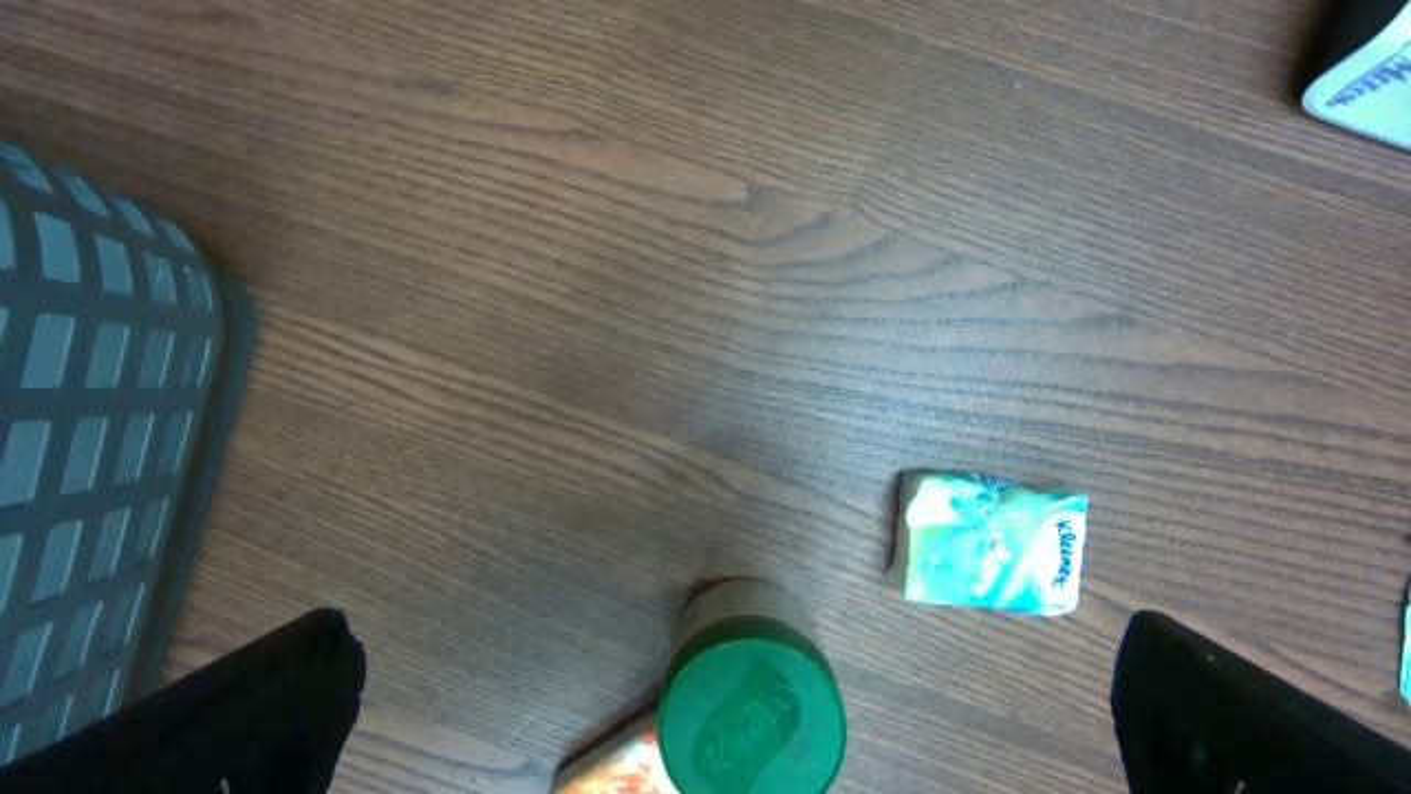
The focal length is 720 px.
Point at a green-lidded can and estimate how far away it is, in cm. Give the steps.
Location: (752, 720)
Edge pixels: (666, 687), (836, 687)
Apparent size = 836 - 666 = 170 px
Actual size: about 5.7 cm
Depth = focal length * actual size / apparent size = 720 * 5.7 / 170 = 24.1 cm
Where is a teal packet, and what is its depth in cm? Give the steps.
Location: (993, 537)
Edge pixels: (897, 533), (1082, 553)
Apparent size = sqrt((1082 - 897)^2 + (553 - 533)^2) = 186 px
Actual size: about 7.5 cm
Depth = focal length * actual size / apparent size = 720 * 7.5 / 186 = 29.0 cm
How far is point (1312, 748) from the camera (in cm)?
6.0
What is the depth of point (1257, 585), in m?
0.318
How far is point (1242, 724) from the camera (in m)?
0.067
